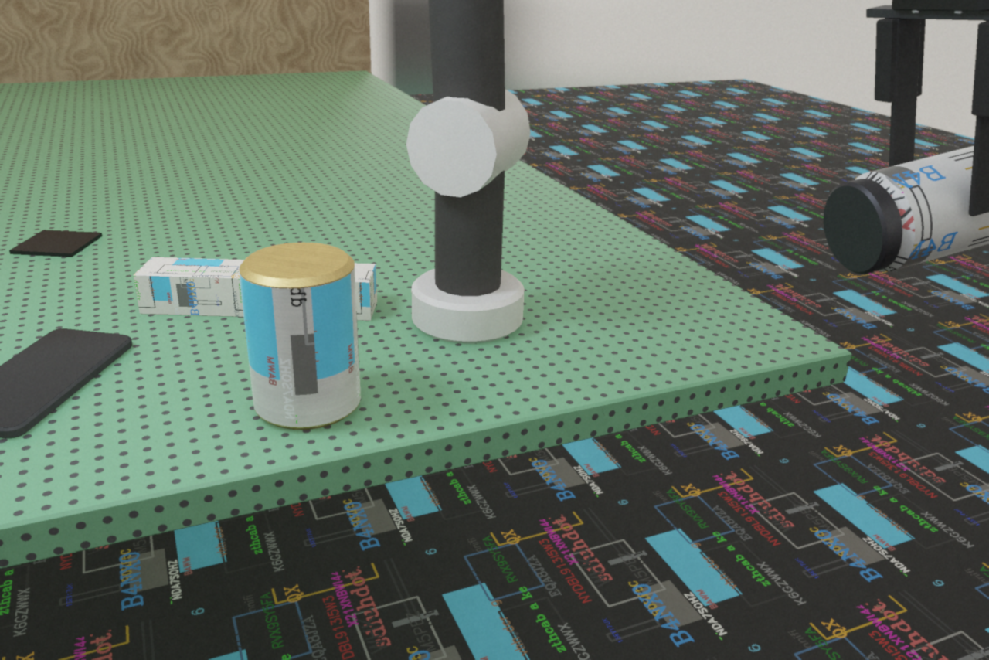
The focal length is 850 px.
Work out whether the phone near (52, 374) or the jar near (905, 214) is the more distant one. the phone
Can you tell how far the can near (301, 334) is from the camera, in inches? ~21.1 inches
Could you check if the tile near (56, 243) is closer to the camera than 60 inches? yep
